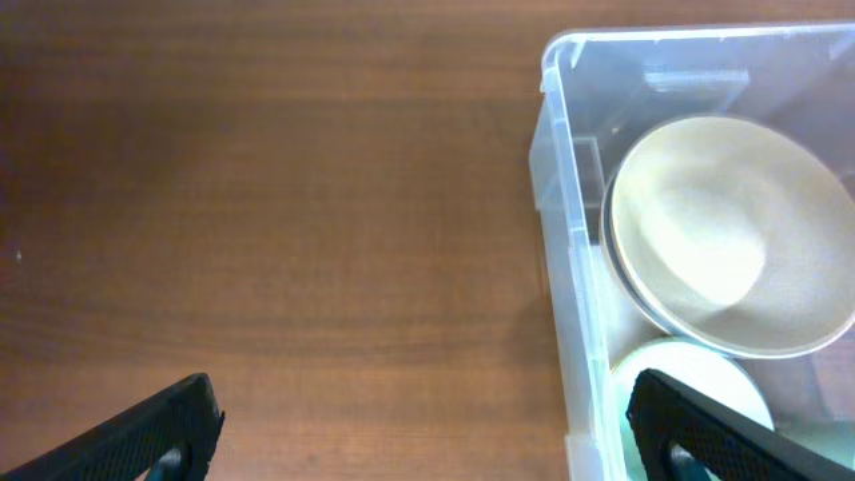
gripper-frame up/down to the container at (631, 79) = up 4 centimeters
the container at (631, 79) lateral displacement = right 17 centimeters
fingertips to the container at (631, 79) along approach axis = 31 centimeters
